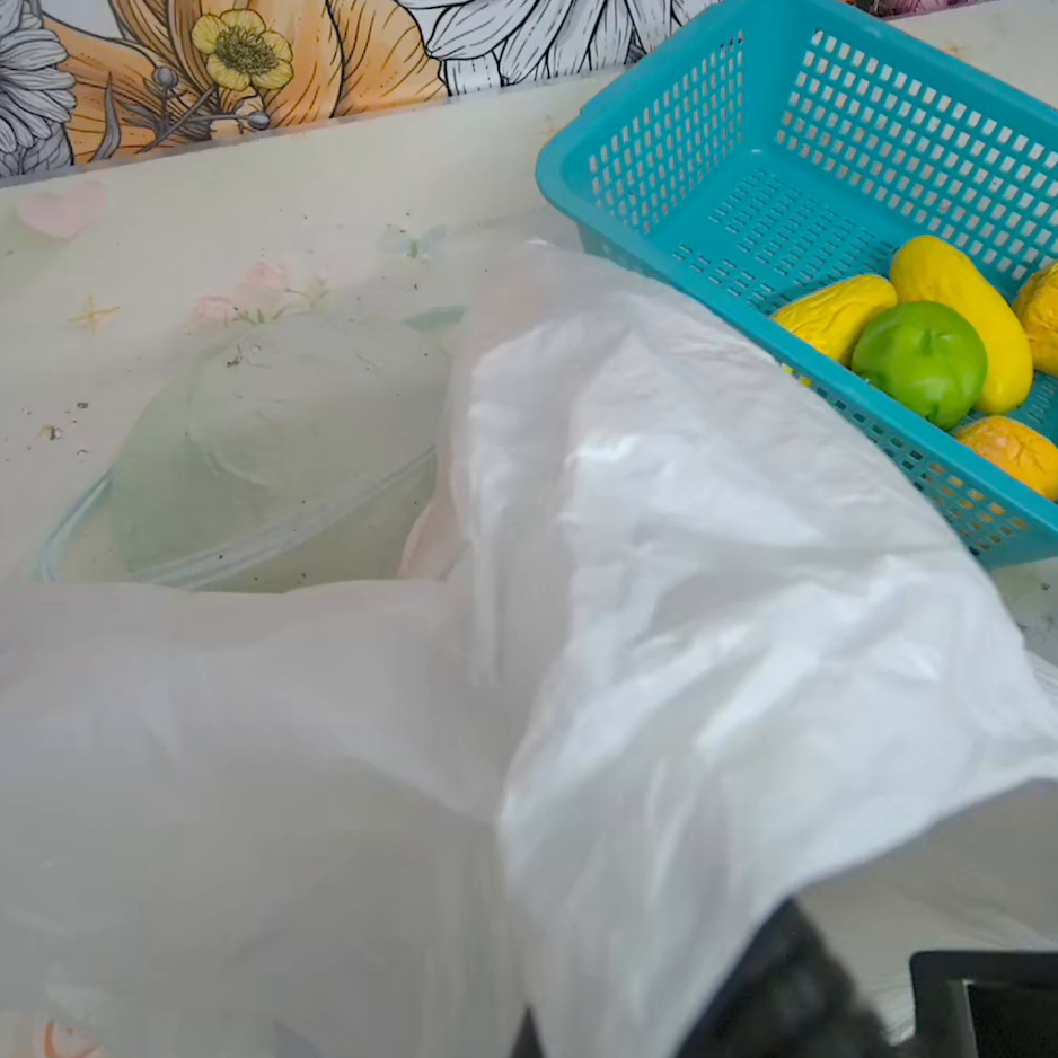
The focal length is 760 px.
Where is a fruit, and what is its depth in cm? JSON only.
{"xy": [935, 273], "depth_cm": 46.7}
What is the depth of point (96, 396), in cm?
43.5
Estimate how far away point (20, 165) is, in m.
0.534
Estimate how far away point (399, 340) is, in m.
0.473
